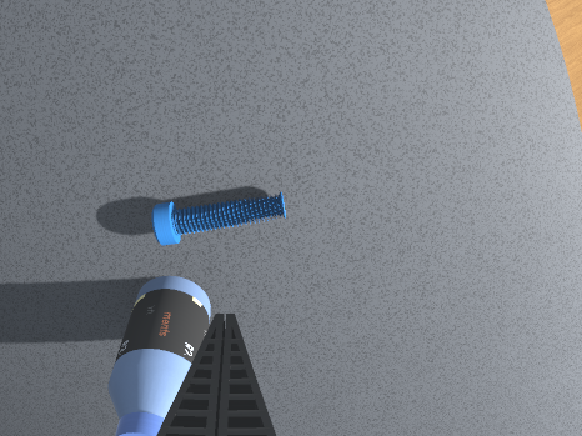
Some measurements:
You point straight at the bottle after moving 38 mm to the left and 48 mm down.
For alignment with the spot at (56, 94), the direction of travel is left.
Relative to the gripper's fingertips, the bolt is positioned 11 mm to the left, 3 mm up and 86 mm forward.
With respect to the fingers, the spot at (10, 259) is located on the left.
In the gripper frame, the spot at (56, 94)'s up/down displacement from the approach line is 71 mm up.
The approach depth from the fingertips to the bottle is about 24 mm.
